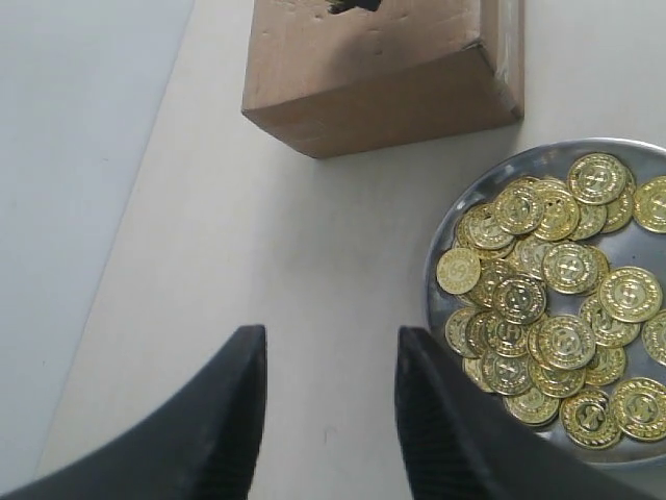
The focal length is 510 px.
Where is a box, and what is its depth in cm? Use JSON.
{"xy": [374, 78], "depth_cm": 34.0}
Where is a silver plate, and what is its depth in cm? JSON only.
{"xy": [442, 241], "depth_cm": 38.0}
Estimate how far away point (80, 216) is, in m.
0.621
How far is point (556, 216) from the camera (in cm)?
34.6
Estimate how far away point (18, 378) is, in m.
0.598
